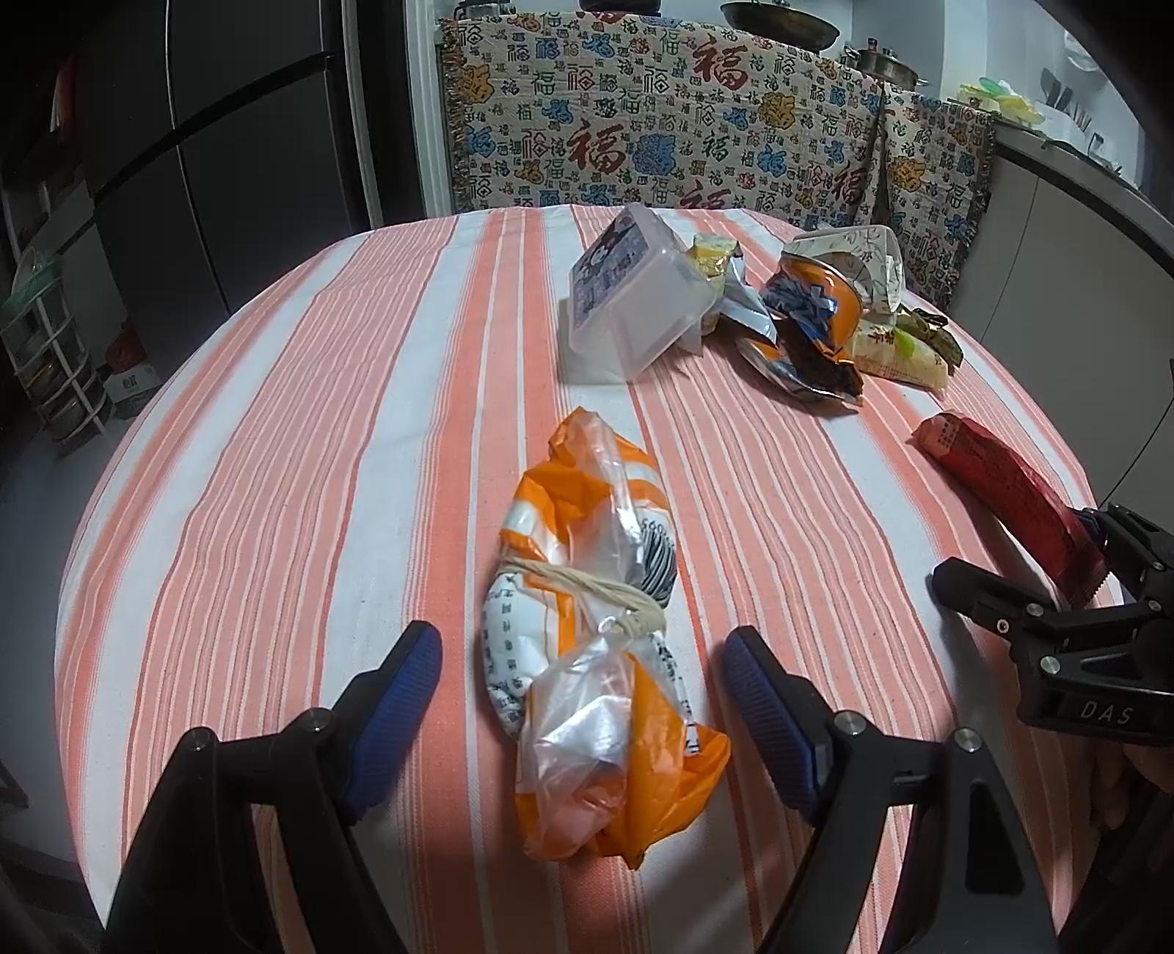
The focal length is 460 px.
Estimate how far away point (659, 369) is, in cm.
20.6
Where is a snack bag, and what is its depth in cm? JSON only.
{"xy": [617, 766], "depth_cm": 7.7}
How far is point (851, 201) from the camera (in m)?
0.789
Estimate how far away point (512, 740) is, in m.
0.107
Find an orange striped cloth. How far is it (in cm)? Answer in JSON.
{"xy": [315, 488], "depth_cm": 16.0}
